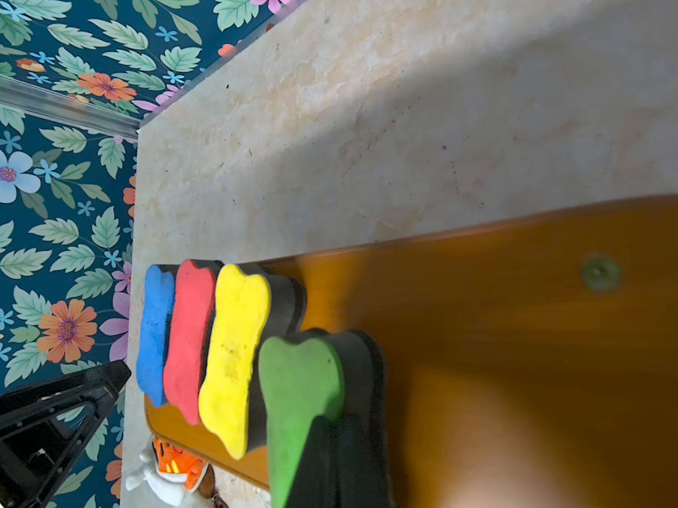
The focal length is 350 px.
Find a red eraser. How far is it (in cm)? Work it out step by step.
Location: (198, 273)
Edges: (180, 409), (199, 262)
Size in pixels = √((199 − 180)² + (409 − 262)²) = 148 px
Actual size ≈ 7.0 cm
Distance = focal length × actual size ÷ size in pixels = 350 × 7.0 ÷ 148 = 16.6 cm
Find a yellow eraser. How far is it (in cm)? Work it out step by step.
Location: (241, 291)
Edges: (221, 440), (246, 275)
Size in pixels = √((246 − 221)² + (440 − 275)²) = 167 px
Actual size ≈ 6.7 cm
Distance = focal length × actual size ÷ size in pixels = 350 × 6.7 ÷ 167 = 14.0 cm
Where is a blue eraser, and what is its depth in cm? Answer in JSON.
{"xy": [159, 278], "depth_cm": 20.5}
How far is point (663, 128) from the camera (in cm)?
19.1
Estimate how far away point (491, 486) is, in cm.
9.8
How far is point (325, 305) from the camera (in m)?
0.144
